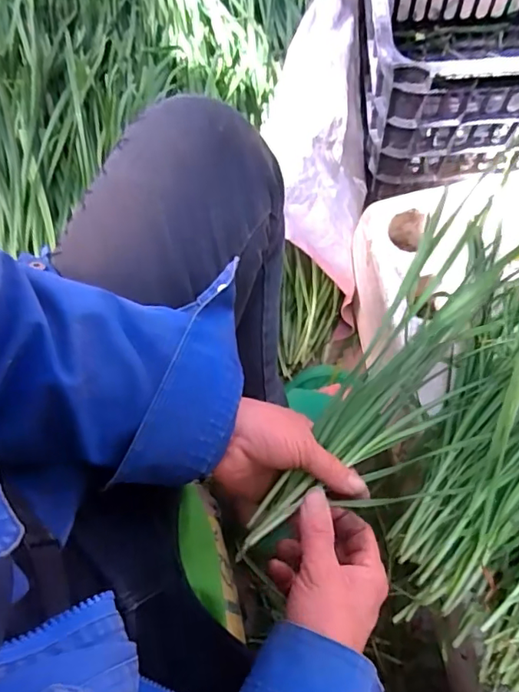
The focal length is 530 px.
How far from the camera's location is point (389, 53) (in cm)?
58.8

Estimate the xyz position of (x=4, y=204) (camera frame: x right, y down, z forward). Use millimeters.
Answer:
(-287, -146, 676)

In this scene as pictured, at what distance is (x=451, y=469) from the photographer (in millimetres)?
463

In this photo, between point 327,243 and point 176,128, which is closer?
point 176,128

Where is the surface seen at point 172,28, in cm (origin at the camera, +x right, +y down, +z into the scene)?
(-10.2, -38.1, 76.6)

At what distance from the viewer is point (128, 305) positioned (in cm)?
37.0

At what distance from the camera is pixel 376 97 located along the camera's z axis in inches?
26.47

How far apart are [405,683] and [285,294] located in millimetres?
519

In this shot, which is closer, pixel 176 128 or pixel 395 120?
pixel 176 128

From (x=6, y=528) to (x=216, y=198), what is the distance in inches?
11.09

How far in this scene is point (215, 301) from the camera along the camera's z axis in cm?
37.0

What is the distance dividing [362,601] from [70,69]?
688 millimetres

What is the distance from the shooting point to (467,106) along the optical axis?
62.6 centimetres

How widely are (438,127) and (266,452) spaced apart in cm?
48.0

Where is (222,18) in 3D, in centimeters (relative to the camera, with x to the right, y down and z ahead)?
(-3.9, -39.5, 76.7)

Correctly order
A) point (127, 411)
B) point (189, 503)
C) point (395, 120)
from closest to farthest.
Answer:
1. point (127, 411)
2. point (189, 503)
3. point (395, 120)

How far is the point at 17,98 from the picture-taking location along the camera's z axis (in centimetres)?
69.5

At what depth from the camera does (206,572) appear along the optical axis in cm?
46.9

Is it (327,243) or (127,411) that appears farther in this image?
(327,243)

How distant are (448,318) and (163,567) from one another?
30.1 cm

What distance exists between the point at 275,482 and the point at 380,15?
0.50 meters

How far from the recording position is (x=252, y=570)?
632 millimetres

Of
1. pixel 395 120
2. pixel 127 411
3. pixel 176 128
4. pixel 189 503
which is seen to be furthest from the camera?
pixel 395 120
